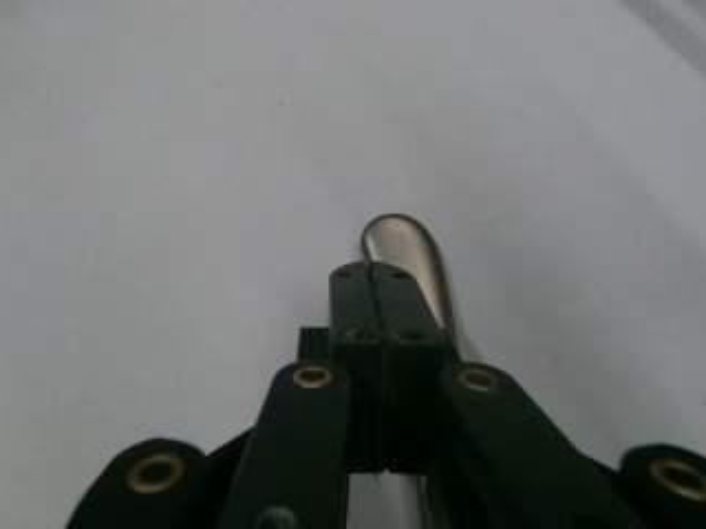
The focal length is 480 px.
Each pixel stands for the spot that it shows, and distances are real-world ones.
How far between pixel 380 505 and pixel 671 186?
10.8 cm

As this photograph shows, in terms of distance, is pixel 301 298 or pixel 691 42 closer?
pixel 301 298

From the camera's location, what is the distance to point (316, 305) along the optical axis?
117mm

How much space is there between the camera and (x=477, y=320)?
0.378 feet

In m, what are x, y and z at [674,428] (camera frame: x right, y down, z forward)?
(0.068, 0.035, 0.106)

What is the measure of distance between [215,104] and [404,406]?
10.8 cm

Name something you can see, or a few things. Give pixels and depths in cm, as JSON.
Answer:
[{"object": "metal utensil", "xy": [404, 236], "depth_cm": 11.9}]

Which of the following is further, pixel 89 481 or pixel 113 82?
pixel 113 82

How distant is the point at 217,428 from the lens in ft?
0.348

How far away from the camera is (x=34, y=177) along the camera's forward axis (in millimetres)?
133

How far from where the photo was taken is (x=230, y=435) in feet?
0.347

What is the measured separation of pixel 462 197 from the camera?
128 millimetres

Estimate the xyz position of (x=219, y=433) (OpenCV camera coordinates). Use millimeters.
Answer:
(-30, 38, 106)

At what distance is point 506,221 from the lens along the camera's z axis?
125 mm

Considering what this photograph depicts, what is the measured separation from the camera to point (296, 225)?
0.125 metres

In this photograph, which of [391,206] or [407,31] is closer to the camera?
[391,206]

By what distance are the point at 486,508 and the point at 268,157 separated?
10.5 centimetres

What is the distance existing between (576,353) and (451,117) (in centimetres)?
7.1
